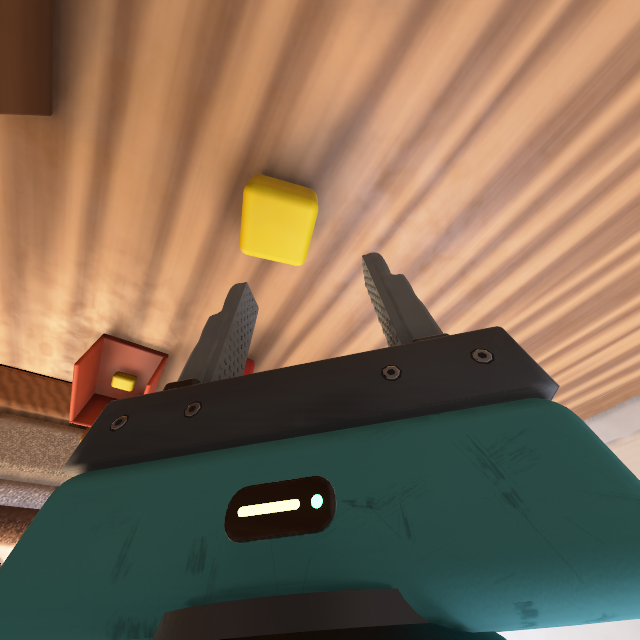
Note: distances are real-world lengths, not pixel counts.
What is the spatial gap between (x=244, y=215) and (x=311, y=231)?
5.5 cm

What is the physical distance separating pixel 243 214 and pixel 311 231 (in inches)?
2.20

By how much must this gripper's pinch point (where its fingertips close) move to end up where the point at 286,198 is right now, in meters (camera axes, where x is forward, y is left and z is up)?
(0.044, 0.018, 0.072)

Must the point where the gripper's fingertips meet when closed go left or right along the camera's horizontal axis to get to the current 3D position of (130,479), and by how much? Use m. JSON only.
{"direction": "left", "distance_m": 0.032}

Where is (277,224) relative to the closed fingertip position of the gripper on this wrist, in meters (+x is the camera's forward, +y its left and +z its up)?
(0.055, 0.027, 0.056)

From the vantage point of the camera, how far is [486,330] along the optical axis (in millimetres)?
63

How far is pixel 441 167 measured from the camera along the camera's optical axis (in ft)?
0.76

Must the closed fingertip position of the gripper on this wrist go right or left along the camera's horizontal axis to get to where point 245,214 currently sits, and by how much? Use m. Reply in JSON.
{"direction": "left", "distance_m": 0.051}

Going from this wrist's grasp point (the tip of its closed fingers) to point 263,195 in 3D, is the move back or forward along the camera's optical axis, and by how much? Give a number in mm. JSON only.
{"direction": "forward", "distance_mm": 41}

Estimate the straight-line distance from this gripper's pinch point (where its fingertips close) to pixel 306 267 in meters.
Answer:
0.14

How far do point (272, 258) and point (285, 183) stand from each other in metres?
0.06

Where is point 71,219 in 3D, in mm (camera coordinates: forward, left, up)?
(242, 238, 96)

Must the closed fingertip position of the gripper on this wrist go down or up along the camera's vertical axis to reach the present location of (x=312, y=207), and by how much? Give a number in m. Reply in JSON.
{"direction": "up", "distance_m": 0.067}

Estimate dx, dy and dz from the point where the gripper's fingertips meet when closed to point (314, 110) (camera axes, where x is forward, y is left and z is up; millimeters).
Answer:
(51, -3, 146)

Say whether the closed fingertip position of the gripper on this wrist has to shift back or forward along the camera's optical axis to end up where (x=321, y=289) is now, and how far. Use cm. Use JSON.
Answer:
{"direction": "forward", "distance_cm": 15.2}

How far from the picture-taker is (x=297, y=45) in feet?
0.59

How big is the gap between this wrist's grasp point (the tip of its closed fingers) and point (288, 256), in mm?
82

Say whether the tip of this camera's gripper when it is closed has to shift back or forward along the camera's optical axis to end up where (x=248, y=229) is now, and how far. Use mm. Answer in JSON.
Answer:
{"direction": "forward", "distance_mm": 56}

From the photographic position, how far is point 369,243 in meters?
0.27

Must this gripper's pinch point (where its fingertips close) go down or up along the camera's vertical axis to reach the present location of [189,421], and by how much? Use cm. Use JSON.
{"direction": "down", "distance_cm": 4.7}
